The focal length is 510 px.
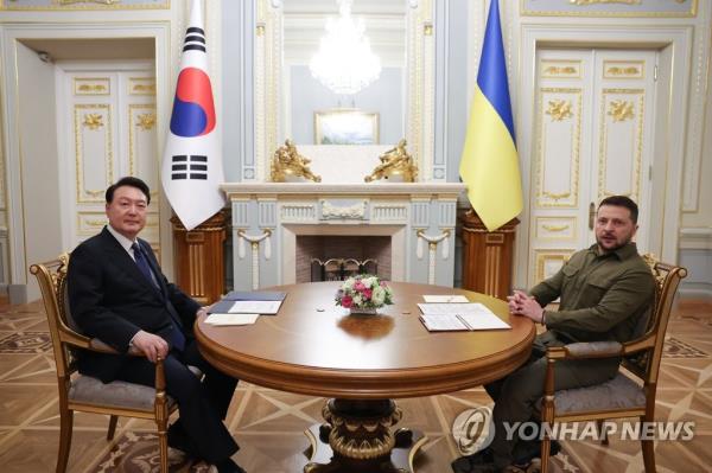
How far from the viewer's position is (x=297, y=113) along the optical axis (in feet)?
14.6

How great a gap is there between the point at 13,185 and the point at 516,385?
473 cm

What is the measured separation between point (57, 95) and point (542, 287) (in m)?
4.86

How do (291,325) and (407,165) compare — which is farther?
(407,165)

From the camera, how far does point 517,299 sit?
74.4 inches

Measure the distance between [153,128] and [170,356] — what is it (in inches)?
143

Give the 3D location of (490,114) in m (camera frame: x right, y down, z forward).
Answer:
(1.08, -0.98, 4.09)

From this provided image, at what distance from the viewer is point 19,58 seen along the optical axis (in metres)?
4.53

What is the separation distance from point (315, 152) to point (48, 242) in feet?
9.00

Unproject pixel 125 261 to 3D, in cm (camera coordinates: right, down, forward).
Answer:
(-83, 9, 183)

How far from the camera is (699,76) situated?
4418 mm

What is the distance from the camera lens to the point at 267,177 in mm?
4484

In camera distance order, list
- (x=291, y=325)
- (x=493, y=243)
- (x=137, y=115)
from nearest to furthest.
(x=291, y=325) → (x=493, y=243) → (x=137, y=115)

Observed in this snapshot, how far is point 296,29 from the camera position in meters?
4.44

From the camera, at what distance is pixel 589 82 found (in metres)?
4.56

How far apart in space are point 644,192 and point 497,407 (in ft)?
12.3

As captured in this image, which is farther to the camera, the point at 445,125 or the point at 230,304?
the point at 445,125

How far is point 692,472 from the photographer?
6.55 ft

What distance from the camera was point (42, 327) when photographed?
3.96m

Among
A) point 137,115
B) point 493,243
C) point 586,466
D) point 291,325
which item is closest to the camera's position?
point 291,325

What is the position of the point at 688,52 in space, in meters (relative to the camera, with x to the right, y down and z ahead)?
(2.88, -1.59, 4.41)

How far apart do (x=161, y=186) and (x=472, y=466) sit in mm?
3622
